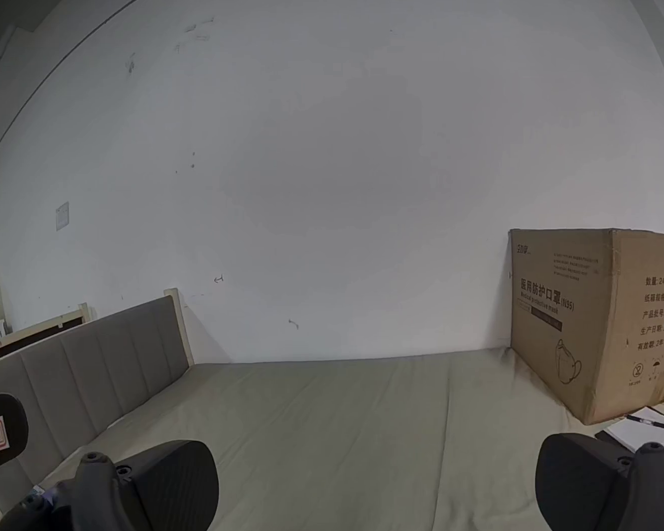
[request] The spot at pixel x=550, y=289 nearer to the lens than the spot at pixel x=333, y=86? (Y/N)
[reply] Y
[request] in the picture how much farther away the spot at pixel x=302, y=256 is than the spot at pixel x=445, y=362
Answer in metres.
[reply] 0.192
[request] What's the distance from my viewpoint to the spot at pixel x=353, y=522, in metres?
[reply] 0.361
